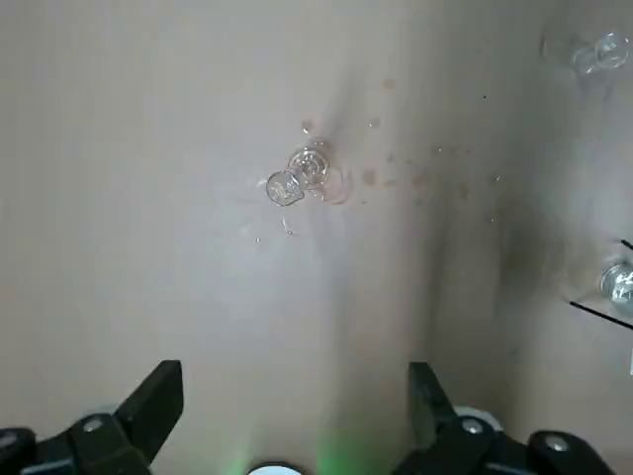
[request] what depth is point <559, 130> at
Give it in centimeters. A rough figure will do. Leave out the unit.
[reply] 53
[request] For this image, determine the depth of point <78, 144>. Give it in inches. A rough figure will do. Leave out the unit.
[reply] 22
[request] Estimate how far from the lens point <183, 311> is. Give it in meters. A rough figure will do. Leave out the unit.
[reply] 0.63
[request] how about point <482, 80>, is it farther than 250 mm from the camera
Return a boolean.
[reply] true
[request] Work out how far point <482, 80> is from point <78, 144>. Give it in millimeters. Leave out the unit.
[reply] 587
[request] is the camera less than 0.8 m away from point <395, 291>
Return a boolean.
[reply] true
